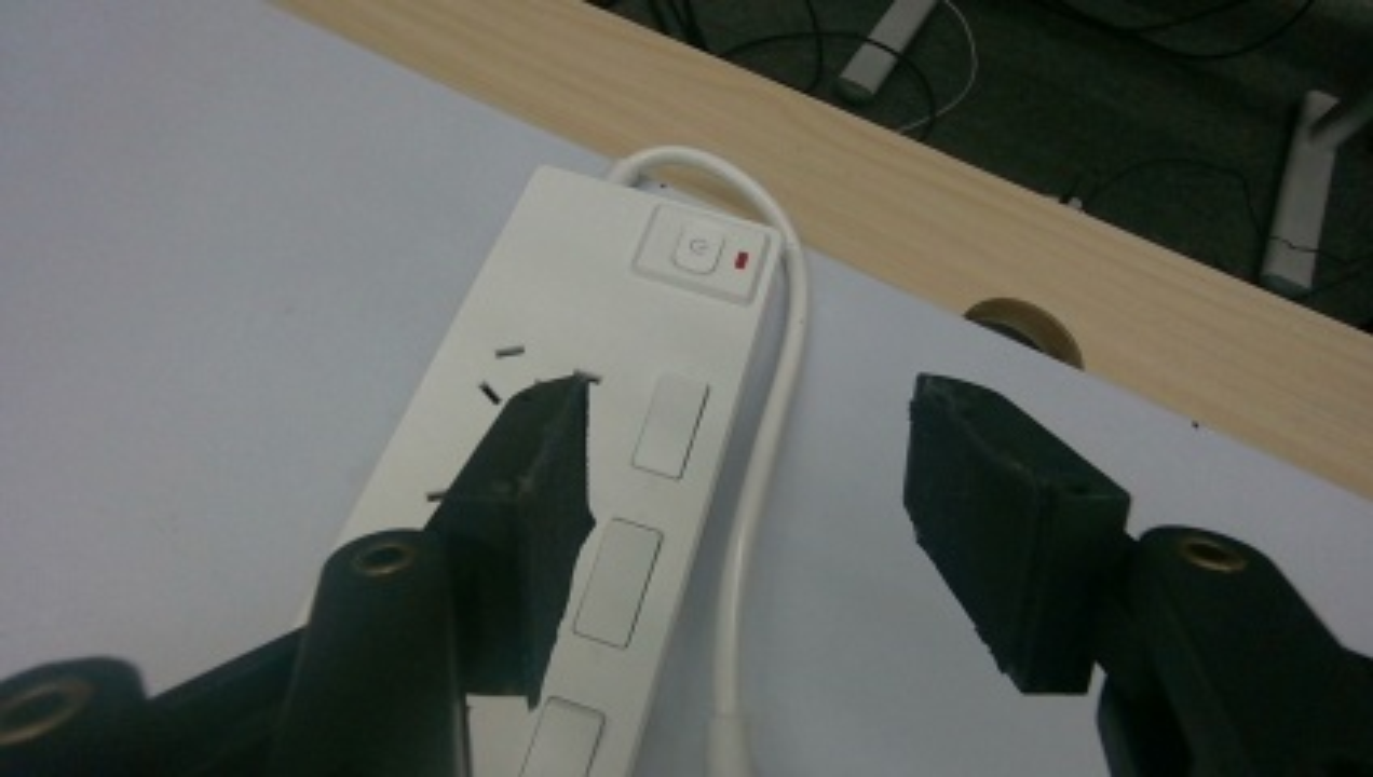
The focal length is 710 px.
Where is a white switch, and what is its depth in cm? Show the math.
Position in the image: (678, 393)
Endpoints: (656, 470), (685, 377)
Apparent size = sqrt((685 - 656)^2 + (470 - 377)^2) = 97 px
True size: about 2.8 cm
Distance = focal length * true size / apparent size = 710 * 2.8 / 97 = 20.5 cm
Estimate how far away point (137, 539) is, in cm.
19.1
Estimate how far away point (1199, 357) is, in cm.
27.4
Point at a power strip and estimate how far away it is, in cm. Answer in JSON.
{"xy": [623, 289], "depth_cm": 21.1}
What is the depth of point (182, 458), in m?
0.203
